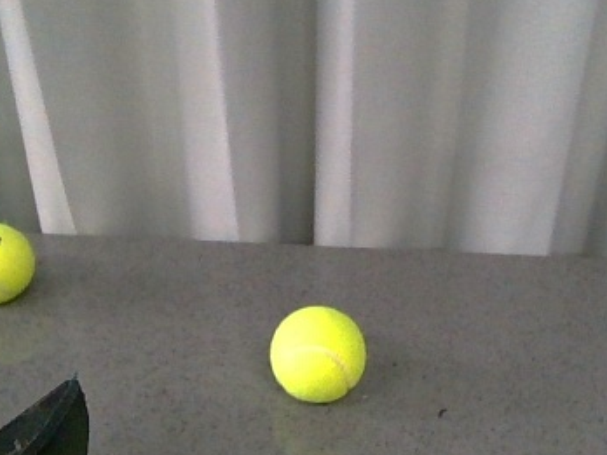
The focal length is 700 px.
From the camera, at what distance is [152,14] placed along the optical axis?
612 millimetres

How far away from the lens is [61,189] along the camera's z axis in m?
0.678

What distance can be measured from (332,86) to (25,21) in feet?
0.863

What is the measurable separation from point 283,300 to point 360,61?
0.703ft

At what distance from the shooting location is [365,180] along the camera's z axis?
25.70 inches

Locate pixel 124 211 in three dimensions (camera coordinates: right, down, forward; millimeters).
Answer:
(-184, -16, 718)

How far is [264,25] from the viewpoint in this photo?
1.954ft

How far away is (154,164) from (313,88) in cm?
17.9

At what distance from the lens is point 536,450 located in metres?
0.454

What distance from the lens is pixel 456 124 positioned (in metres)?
0.648

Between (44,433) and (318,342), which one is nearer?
(44,433)

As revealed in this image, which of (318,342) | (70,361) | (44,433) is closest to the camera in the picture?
(44,433)

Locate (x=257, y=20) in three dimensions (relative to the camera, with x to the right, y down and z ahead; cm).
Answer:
(-3.9, -17.4, 59.0)

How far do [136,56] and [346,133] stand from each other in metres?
0.203

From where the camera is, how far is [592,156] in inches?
25.93

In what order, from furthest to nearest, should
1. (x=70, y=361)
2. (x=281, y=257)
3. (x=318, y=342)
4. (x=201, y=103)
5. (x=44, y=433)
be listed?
1. (x=281, y=257)
2. (x=201, y=103)
3. (x=70, y=361)
4. (x=318, y=342)
5. (x=44, y=433)

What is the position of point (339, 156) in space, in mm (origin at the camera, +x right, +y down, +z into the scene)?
(33, -66, 642)

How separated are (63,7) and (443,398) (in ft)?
1.463

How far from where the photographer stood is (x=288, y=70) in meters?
0.632

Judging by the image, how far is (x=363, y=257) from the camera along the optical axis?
0.672 meters

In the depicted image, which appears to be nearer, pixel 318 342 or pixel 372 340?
pixel 318 342

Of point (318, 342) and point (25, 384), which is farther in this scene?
point (25, 384)

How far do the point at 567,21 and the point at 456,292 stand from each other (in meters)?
0.244
